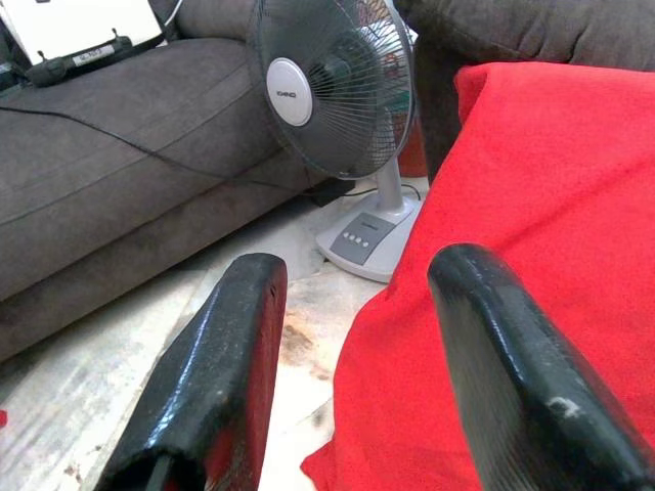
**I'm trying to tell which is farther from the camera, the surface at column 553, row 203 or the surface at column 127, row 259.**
the surface at column 127, row 259

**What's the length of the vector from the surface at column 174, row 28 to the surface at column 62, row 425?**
94.5 centimetres

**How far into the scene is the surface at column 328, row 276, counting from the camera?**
87.4 centimetres

